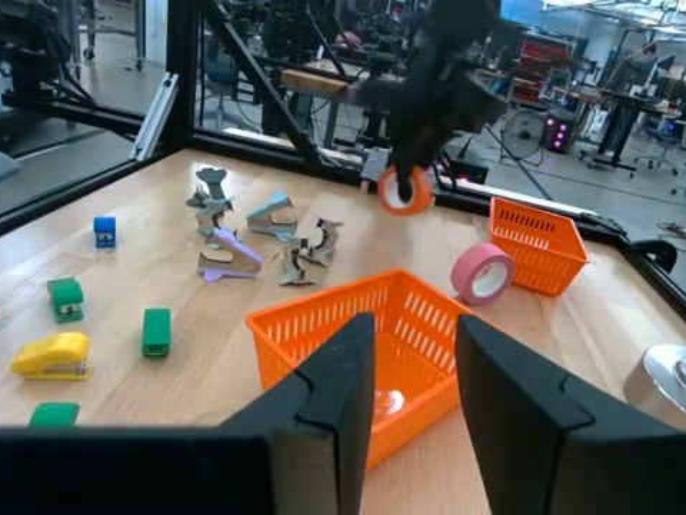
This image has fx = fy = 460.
Query: Please determine how far apart the surface at (360, 216) and the surface at (145, 309) are. Give it in inches.
Result: 13.5 inches
Query: Say the depth of the surface at (559, 87). Give it in inches.
Result: 143.6 inches
Query: Depth reading at the surface at (360, 216) in inches?
Result: 24.6 inches
Query: depth from camera for the surface at (145, 309)
Give it in inches.
Result: 13.3 inches
